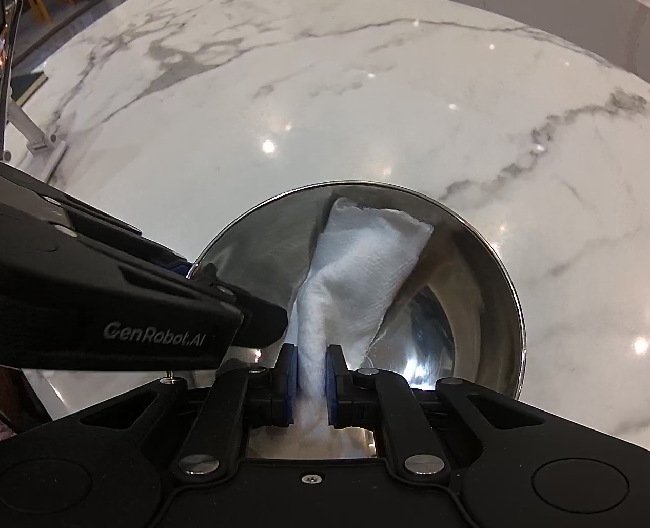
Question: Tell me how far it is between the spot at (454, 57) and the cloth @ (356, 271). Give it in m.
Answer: About 0.275m apart.

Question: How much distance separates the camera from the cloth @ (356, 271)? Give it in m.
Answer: Roughly 0.143m from the viewpoint.

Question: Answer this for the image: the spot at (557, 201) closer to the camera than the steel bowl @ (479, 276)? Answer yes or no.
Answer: no

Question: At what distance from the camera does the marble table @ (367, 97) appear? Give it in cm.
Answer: The marble table @ (367, 97) sits about 28.3cm away.

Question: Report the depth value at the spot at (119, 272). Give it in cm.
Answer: Approximately 7.8cm.

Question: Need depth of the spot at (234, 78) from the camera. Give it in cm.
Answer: 31.9cm, roughly.

